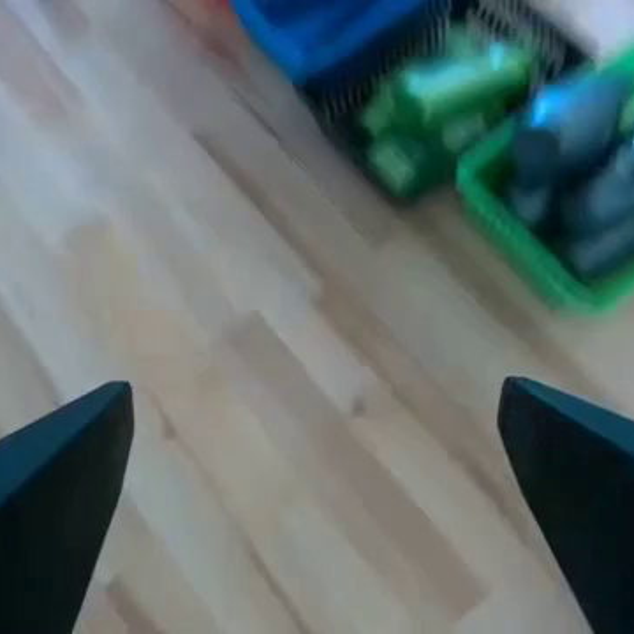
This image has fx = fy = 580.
What advance is still needed to bring the fingertips level with the black basket at (x=557, y=44)? Roughly is fine.
=> ~31 cm
Please say if the black basket at (x=557, y=44) is on the left or right of the tool.
=> right
Up or down relative to the camera picture to get the arm pointing at the black basket at (x=557, y=44)?
=> up
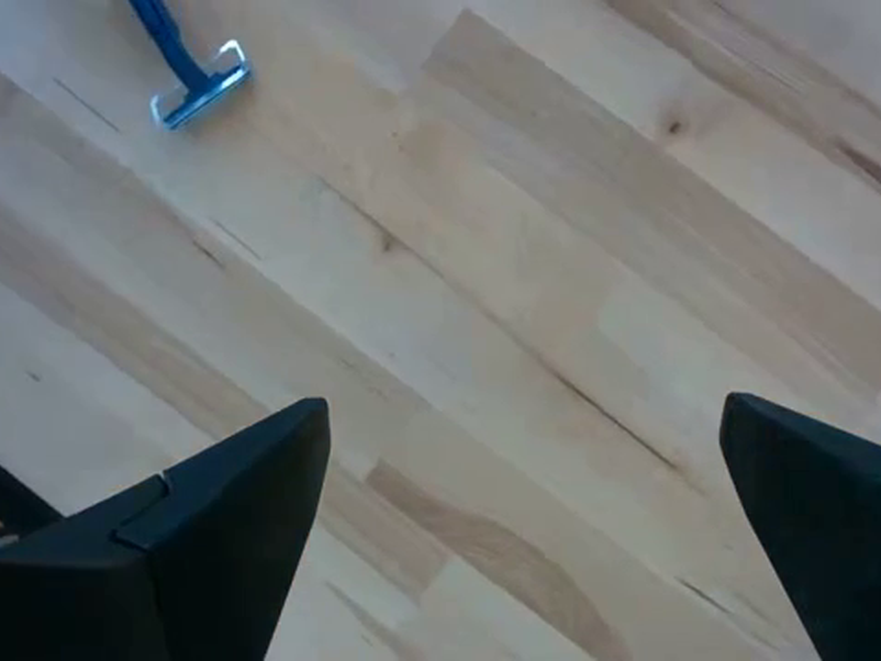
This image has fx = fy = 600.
What advance is still needed to bring the fingertips level with the blue razor at (x=206, y=85)? Roughly is fine.
=> ~16 cm
Please say if the blue razor at (x=206, y=85) is on the left or right of the tool.
=> left
Up or down relative to the camera picture to get the arm pointing at the blue razor at (x=206, y=85)?
=> up
